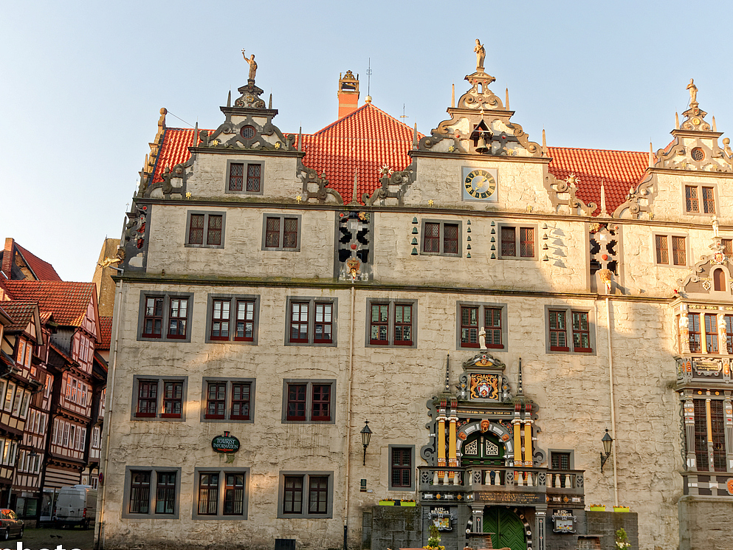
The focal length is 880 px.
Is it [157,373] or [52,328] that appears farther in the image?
[52,328]

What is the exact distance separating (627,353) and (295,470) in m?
12.9

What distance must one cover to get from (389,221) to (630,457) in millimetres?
12246

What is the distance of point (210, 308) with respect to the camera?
32.0 m

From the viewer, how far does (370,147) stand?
3873 centimetres

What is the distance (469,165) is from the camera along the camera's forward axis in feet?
112

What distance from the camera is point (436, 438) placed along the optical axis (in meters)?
31.1

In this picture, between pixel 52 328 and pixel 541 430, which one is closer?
pixel 541 430

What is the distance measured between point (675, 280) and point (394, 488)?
44.0 ft

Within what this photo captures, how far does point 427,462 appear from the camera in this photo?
101ft

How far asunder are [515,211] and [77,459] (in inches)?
1492

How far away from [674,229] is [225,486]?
19.5 m

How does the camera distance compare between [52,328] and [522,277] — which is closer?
[522,277]

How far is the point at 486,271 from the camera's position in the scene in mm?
33165

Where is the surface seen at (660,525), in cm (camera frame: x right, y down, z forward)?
(1036, 882, 3122)

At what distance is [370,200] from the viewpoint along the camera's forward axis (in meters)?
33.5

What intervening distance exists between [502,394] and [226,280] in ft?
35.4

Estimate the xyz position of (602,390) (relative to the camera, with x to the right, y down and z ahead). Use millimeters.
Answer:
(8620, 4227, 32244)

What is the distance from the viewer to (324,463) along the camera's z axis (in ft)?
102

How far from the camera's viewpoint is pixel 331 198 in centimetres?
3345

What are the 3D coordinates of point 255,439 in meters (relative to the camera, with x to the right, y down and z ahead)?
(-3.89, 5.75, 31.05)
